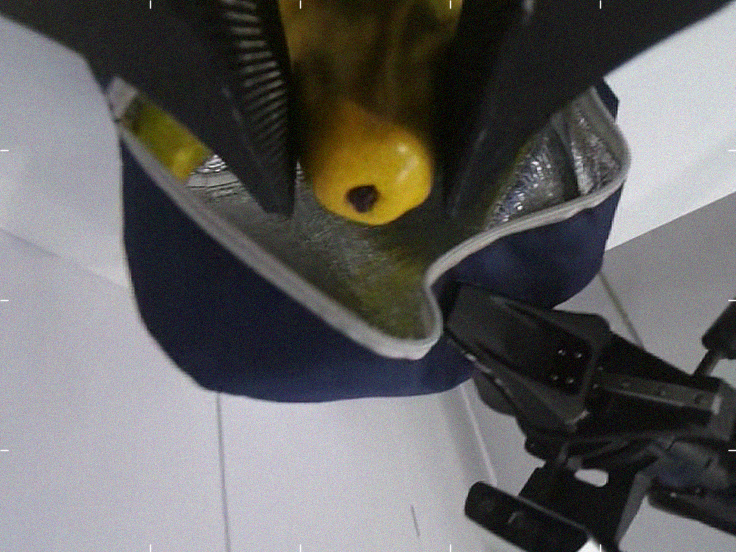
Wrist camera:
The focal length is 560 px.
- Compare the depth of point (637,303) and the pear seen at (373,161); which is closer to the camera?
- the pear seen at (373,161)
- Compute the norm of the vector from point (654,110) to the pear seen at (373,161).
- approx. 46.6 cm
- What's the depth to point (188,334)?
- approx. 20.0 cm
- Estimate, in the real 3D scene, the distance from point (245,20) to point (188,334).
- approx. 14.1 cm
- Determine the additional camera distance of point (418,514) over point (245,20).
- approx. 84.2 cm
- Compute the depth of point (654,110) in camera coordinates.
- approx. 47.6 cm
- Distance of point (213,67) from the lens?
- approx. 6.8 cm
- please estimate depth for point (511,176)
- approx. 24.6 cm
